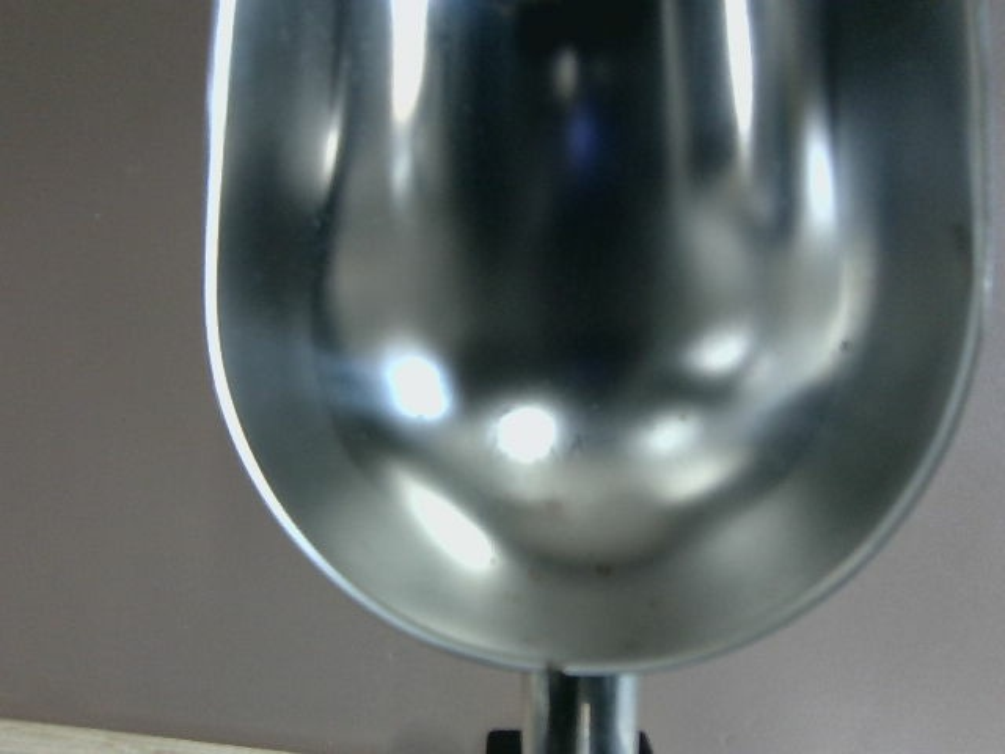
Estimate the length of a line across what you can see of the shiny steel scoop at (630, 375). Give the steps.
Real size ≈ 10.5 cm
Edge pixels: (215, 375), (966, 375)
Size in the image = 966 - 215 = 751 px
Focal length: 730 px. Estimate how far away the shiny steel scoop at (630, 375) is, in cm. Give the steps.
Distance from the camera = focal length * real size / size in the image = 730 * 10.5 / 751 = 10.2 cm
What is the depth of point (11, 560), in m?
0.323
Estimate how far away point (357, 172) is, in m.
0.109
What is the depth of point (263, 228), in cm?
10.5
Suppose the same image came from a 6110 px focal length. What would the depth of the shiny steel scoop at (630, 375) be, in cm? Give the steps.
Distance from the camera = focal length * real size / size in the image = 6110 * 10.5 / 751 = 85.4 cm
